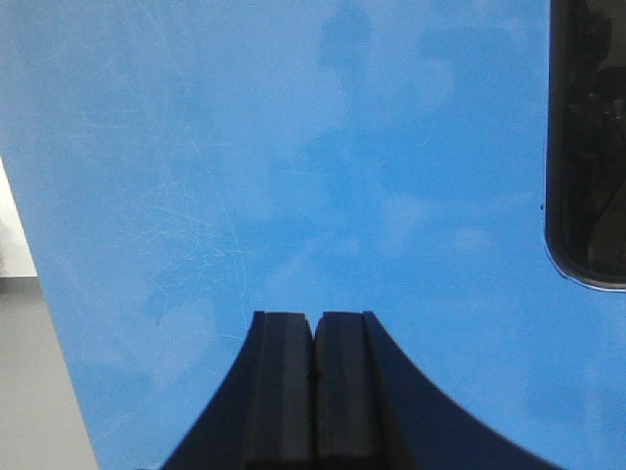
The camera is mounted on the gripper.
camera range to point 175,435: 0.306 m
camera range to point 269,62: 0.226 m
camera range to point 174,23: 0.224 m
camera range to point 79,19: 0.227 m
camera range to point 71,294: 0.278 m
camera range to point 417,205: 0.239 m
